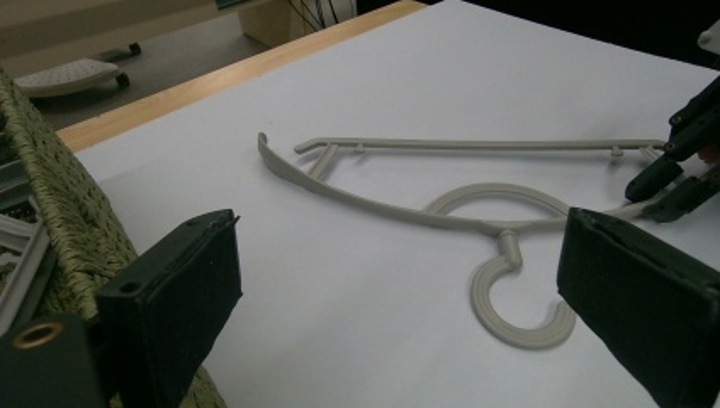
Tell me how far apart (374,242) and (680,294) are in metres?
0.221

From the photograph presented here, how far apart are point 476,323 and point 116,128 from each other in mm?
424

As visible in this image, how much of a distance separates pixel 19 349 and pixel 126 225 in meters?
0.276

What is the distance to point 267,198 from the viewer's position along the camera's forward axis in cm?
31.3

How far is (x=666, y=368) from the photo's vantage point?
0.216ft

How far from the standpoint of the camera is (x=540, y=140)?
1.185ft

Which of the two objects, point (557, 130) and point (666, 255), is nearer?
point (666, 255)

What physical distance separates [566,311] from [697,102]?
192 mm

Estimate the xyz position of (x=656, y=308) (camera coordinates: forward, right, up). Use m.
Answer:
(0.067, 0.054, -0.019)

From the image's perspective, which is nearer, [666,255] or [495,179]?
[666,255]

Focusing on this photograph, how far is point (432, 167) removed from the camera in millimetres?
336

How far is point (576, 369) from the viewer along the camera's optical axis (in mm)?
211

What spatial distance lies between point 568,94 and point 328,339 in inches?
14.98

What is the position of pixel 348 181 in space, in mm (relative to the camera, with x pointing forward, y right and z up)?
(325, -11, 20)

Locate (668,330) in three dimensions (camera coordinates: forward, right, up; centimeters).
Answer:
(6.5, 5.5, -2.3)

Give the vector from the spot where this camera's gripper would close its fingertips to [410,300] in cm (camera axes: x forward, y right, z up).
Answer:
(13.1, 2.3, -5.6)

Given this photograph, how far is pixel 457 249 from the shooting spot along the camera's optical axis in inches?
10.75

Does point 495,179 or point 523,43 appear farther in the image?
point 523,43

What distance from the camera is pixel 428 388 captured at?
0.677 feet

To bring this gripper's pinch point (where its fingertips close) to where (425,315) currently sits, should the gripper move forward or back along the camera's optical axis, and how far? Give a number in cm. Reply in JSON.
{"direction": "forward", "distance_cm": 12.3}

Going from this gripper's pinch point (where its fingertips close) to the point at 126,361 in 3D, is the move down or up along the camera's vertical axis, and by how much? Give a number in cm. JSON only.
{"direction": "down", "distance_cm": 1.9}

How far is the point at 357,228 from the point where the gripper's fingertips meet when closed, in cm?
17.4

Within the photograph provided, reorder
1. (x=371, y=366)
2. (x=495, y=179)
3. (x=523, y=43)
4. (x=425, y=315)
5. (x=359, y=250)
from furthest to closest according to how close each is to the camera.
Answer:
(x=523, y=43) > (x=495, y=179) > (x=359, y=250) > (x=425, y=315) > (x=371, y=366)

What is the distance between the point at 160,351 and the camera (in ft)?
0.206

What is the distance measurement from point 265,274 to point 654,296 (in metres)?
0.231

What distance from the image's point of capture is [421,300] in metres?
0.244

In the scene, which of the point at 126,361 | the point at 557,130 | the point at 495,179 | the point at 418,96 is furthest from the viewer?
the point at 418,96
